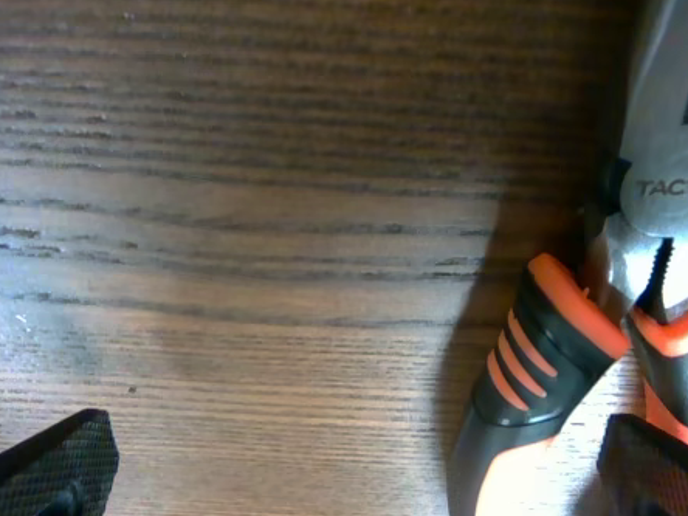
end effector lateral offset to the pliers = 4.7 cm to the right.
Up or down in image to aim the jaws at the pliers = Up.
